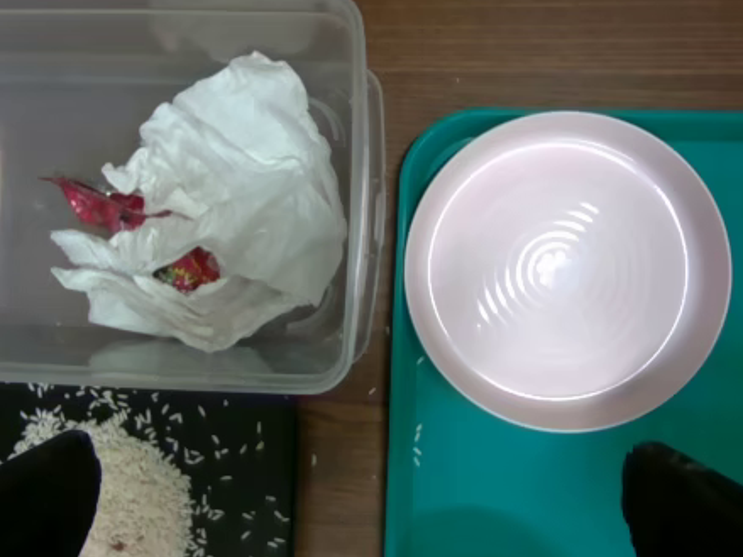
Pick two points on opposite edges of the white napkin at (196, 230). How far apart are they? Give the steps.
Physical size ≈ 16.0 cm
Edges: (88, 297), (329, 149)
Size in the image = sqrt((329 - 88)^2 + (297 - 149)^2) = 283 px
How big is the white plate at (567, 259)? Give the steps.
Physical size ≈ 18.4 cm
Edges: (405, 271), (730, 271)
Size in the image = 730 - 405 = 325 px
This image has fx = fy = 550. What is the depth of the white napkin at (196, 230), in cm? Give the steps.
Depth = focal length * physical size / size in the image = 550 * 16.0 / 283 = 31.1 cm
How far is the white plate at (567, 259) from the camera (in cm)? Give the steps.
Depth = focal length * physical size / size in the image = 550 * 18.4 / 325 = 31.1 cm
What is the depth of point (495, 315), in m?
0.334
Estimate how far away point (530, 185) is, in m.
0.331
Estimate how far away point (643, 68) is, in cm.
33.7
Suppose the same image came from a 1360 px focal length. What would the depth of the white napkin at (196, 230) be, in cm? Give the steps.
Depth = focal length * physical size / size in the image = 1360 * 16.0 / 283 = 76.9 cm
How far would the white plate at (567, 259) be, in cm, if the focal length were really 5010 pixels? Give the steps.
Depth = focal length * physical size / size in the image = 5010 * 18.4 / 325 = 283.6 cm
